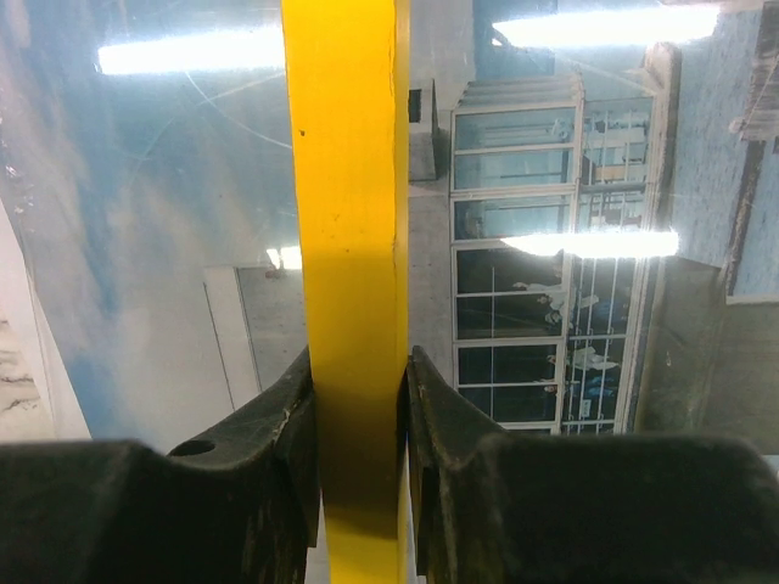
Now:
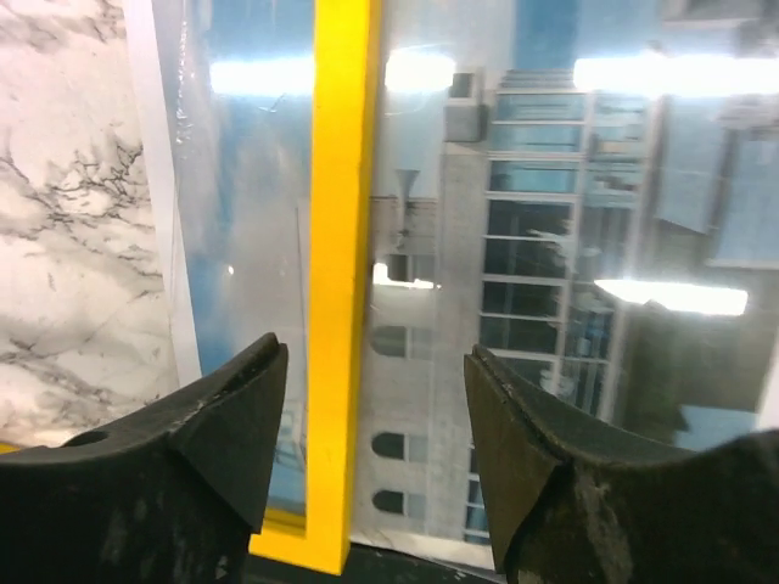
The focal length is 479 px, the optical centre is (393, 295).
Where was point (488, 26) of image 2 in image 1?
[436, 22]
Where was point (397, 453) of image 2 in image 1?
hidden
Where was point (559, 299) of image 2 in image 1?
[553, 360]
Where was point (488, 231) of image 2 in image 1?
[459, 289]
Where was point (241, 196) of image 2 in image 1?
[124, 274]
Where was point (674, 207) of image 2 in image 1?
[687, 239]
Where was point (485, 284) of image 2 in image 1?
[460, 351]
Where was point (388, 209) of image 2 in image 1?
hidden
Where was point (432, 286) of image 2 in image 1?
hidden
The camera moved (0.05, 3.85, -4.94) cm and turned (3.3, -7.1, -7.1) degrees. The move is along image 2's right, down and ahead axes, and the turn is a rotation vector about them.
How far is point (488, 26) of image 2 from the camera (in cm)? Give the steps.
Same point in image 1: (436, 22)
Lens distortion: small
Without the rotation = (436, 22) rotated by (-3.3, 7.1, 7.1) degrees = (526, 63)
Disparity in x = 526 − 488 = 38 px
Pixels from centre = 526 − 393 = 133 px
Depth = (focal length × move right − pixels from centre × move ahead) ÷ disparity = (479 × 0.05 − 133 × (-4.94)) ÷ 38 = (23.95 − (-657.02)) ÷ 38 = 680.97 ÷ 38 = 17.9 cm
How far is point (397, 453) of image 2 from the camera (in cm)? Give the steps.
Same point in image 1: hidden, so can't triangulate
Depth by eye ≈ 25.0 cm
